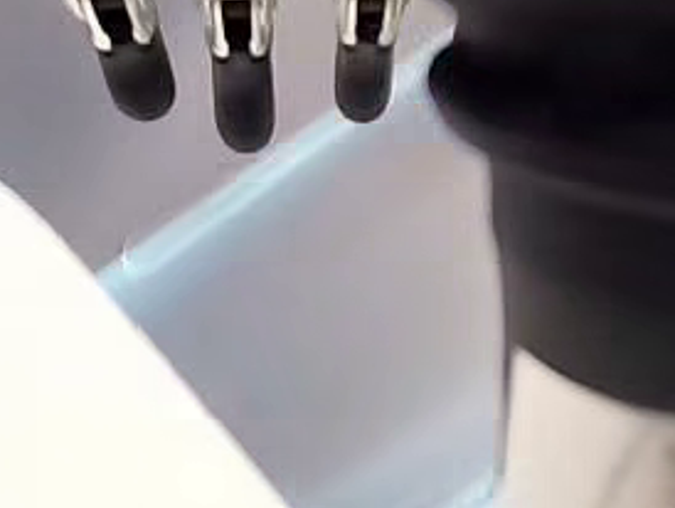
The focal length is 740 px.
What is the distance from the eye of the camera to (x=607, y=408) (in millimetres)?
70

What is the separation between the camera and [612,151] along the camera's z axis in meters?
0.060

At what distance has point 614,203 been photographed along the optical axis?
0.062m

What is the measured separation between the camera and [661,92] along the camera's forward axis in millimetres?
59

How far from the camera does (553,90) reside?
0.061 m

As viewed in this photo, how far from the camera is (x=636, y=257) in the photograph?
6.3 cm

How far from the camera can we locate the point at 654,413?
6.8cm
